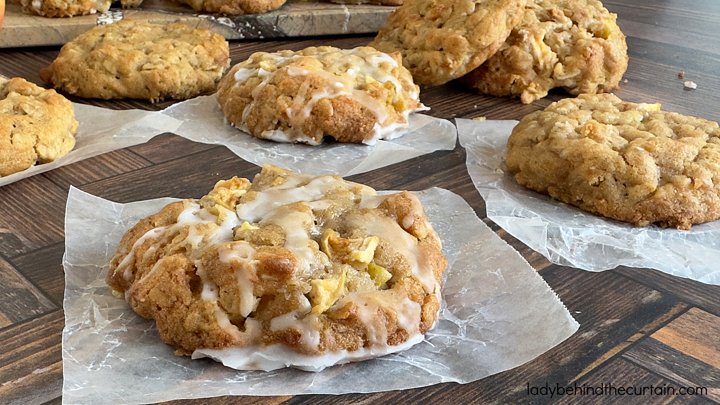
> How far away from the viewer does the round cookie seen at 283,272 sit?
Seen from the camera, the round cookie seen at 283,272 lies at a depth of 29.2 centimetres.
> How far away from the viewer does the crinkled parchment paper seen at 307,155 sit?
Seen from the camera, the crinkled parchment paper seen at 307,155 lies at a depth of 41.7 centimetres.
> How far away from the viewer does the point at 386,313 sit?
Seen from the camera, the point at 386,313 lies at a depth of 29.7 centimetres.
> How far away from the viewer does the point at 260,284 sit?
Seen from the camera, the point at 260,284 lies at a depth of 29.4 centimetres.
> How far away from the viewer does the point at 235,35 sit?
Seen from the camera, the point at 235,35 lies at a depth of 55.6 centimetres.
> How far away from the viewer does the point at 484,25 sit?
Seen from the camera, the point at 484,25 lies at a depth of 45.0 centimetres.
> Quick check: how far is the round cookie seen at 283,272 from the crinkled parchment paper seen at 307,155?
Taking depth into account, the round cookie seen at 283,272 and the crinkled parchment paper seen at 307,155 are 12.9 centimetres apart.
